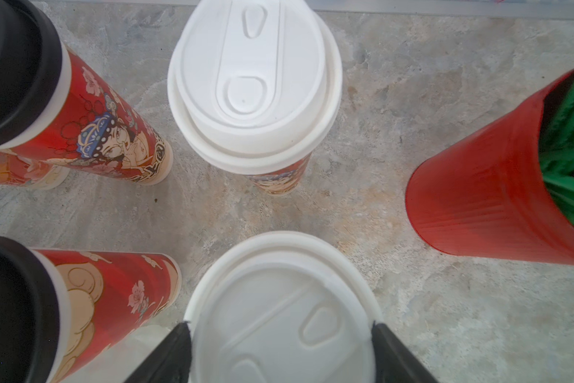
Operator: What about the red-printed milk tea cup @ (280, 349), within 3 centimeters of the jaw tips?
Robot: Yep
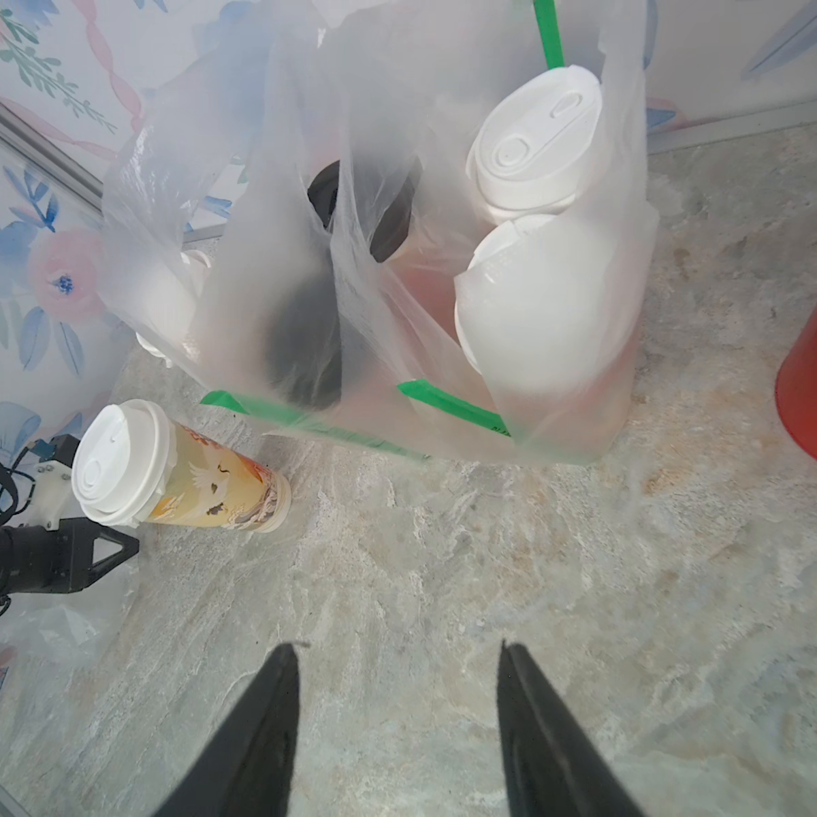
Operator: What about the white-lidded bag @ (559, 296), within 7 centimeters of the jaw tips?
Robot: Nope
